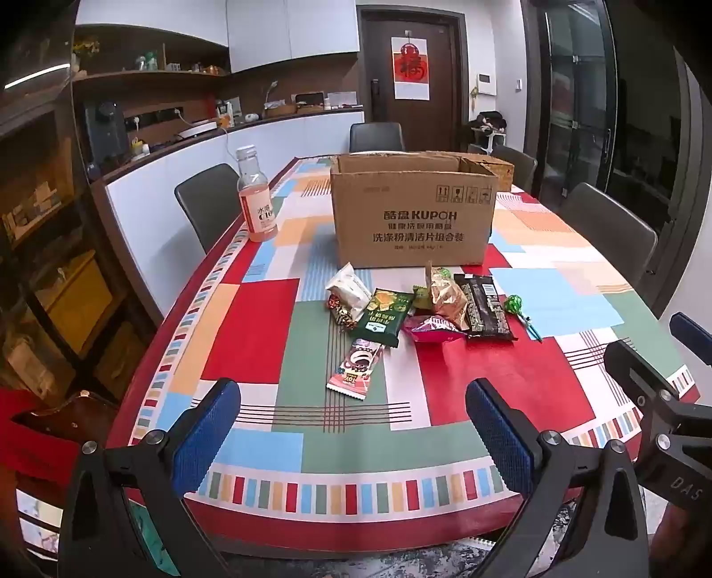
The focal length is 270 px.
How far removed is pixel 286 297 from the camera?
1.240ft

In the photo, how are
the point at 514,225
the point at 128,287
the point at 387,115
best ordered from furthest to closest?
the point at 387,115 → the point at 128,287 → the point at 514,225

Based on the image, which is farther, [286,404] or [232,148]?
[232,148]

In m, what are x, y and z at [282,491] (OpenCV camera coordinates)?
(-0.059, 0.157, 0.183)

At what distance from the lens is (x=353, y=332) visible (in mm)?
318

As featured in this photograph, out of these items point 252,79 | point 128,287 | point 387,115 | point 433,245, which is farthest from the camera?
point 387,115

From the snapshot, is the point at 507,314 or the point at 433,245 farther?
the point at 433,245

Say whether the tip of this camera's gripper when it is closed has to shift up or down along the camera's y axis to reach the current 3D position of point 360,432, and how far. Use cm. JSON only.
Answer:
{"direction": "down", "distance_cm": 8.1}

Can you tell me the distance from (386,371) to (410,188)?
227 mm

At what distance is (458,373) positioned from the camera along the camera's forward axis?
26.3 centimetres

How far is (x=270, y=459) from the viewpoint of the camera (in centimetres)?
20.6

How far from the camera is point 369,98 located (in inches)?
76.38

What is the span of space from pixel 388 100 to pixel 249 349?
260.3cm

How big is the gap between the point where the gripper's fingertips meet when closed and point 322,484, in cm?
13.1

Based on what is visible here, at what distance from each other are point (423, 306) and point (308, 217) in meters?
0.380

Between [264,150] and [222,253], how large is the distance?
1848 millimetres

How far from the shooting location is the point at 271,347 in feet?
1.010

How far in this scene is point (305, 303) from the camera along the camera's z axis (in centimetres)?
36.4

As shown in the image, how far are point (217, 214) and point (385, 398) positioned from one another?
91.7 centimetres

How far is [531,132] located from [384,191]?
2.054m

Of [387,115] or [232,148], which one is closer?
[232,148]

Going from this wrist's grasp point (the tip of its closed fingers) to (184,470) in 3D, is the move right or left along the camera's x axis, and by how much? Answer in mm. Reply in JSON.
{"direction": "left", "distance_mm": 50}

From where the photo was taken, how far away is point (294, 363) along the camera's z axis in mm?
290

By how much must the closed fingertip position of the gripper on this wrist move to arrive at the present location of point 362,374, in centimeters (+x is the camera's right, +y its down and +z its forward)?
(1.0, 3.5, 12.9)

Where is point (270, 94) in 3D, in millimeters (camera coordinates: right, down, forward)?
(-718, -1801, 1789)

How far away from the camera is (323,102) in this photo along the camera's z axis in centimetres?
182.6

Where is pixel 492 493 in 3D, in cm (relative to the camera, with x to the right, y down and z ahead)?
(11.6, 15.8, 16.4)
